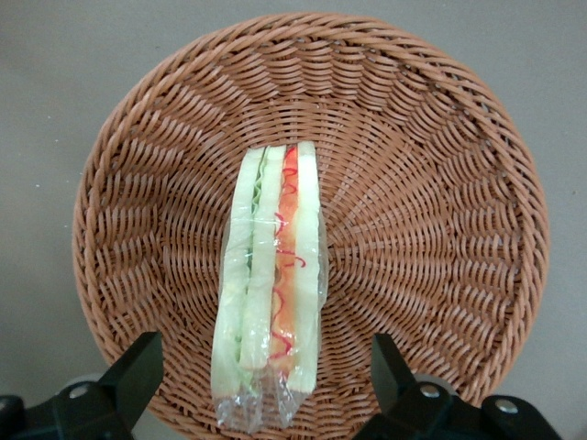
Under 72 mm from my fingertips to the basket at x=435, y=210? Answer in JSON. Answer: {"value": false}
